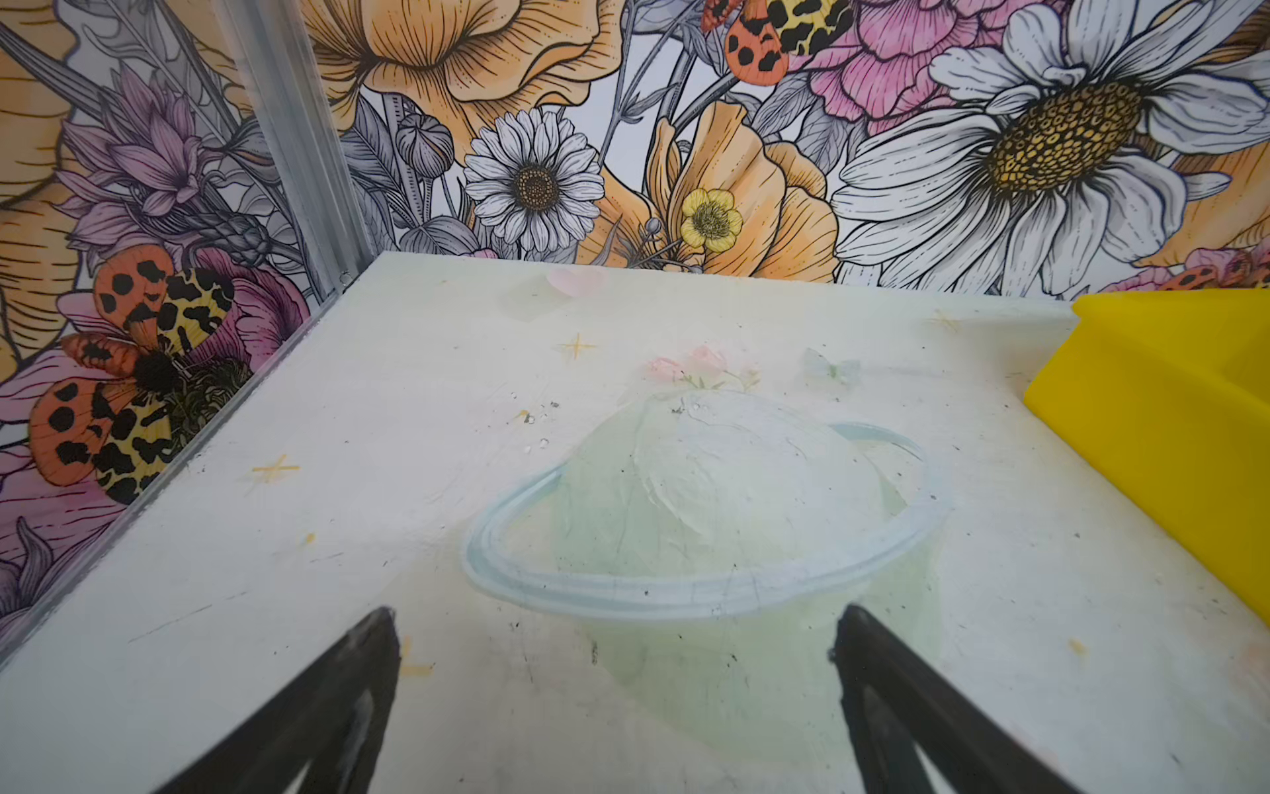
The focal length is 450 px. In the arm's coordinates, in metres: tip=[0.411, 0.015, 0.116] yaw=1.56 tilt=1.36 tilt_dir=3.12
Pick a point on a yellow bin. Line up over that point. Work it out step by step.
Yellow bin: pixel (1140, 409)
Going straight down, the gripper lands at: (603, 780)
Offset right in the picture ≈ 0.301 m
Offset up in the picture ≈ 0.143 m
Picture right, in the arm's axes = (cos(yaw), sin(yaw)) = (cos(1.56), sin(1.56)) = (0.011, 1.000)
Picture up, in the arm's axes = (-sin(yaw), cos(yaw)) = (-1.000, 0.011)
Move = offset right × picture right + offset up × picture up = 0.301 × (0.011, 1.000) + 0.143 × (-1.000, 0.011) = (-0.140, 0.303) m
Goal = tip + move = (0.411, 0.015) + (-0.140, 0.303) = (0.271, 0.318) m
Length of the move = √((-0.140)² + 0.303²) = 0.334 m
Already lined up (within 0.02 m)? 0.334 ≥ 0.02, so no
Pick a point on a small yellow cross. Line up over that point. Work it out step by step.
Small yellow cross: pixel (275, 470)
Going straight down, the gripper lands at: (603, 780)
Offset right in the picture ≈ -0.185 m
Offset up in the picture ≈ 0.128 m
Picture right, in the arm's axes = (cos(yaw), sin(yaw)) = (cos(1.56), sin(1.56)) = (0.011, 1.000)
Picture up, in the arm's axes = (-sin(yaw), cos(yaw)) = (-1.000, 0.011)
Move = offset right × picture right + offset up × picture up = -0.185 × (0.011, 1.000) + 0.128 × (-1.000, 0.011) = (-0.130, -0.184) m
Goal = tip + move = (0.411, 0.015) + (-0.130, -0.184) = (0.281, -0.169) m
Length of the move = √((-0.130)² + (-0.184)²) = 0.225 m
Already lined up (within 0.02 m)? 0.225 ≥ 0.02, so no
